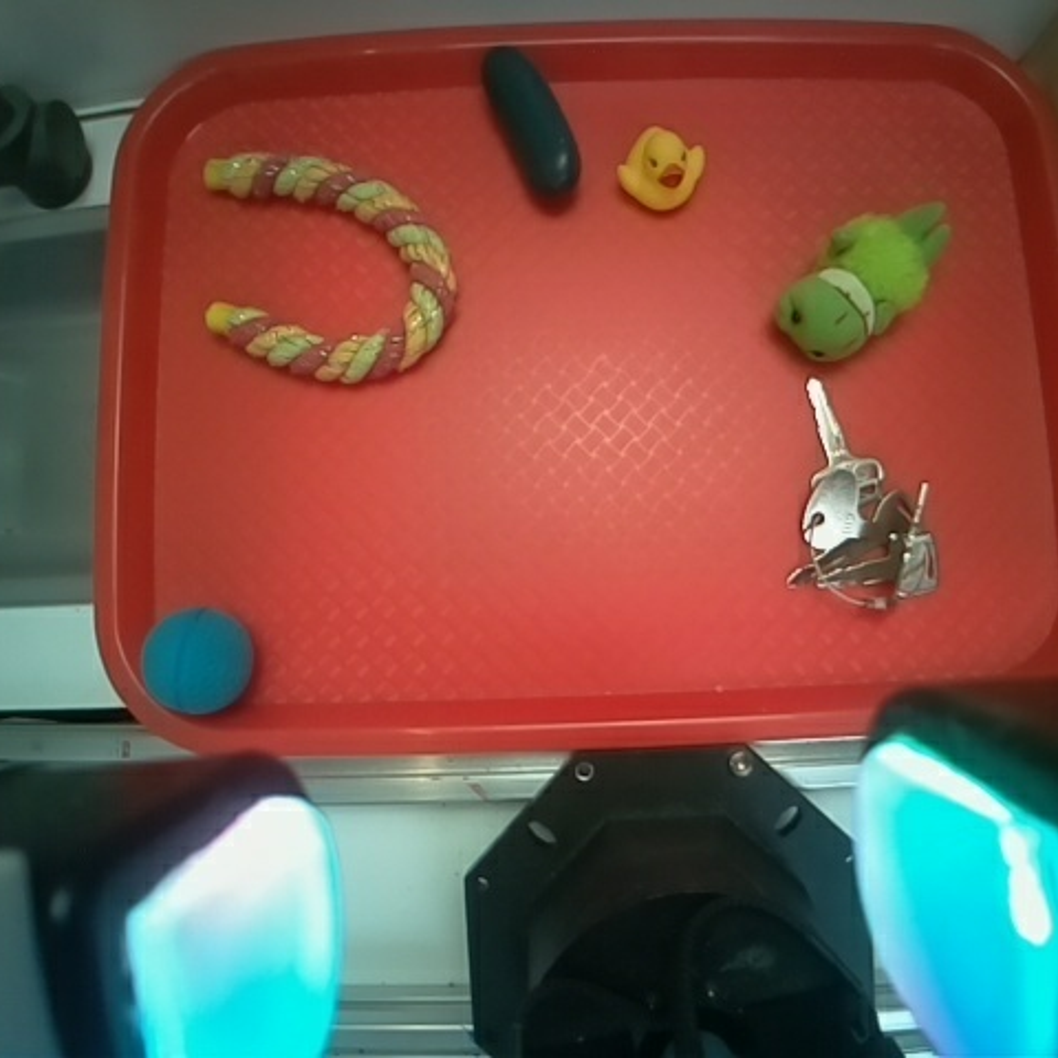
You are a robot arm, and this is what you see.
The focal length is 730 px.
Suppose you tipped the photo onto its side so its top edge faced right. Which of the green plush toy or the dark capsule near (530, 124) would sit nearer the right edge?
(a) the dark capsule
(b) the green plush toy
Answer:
(a)
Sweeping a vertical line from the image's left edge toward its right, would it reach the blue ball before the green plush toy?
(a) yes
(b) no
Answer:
(a)
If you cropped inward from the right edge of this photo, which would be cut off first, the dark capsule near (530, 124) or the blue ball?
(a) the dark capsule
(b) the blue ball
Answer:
(a)
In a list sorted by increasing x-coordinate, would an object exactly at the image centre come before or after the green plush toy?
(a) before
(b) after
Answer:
(a)
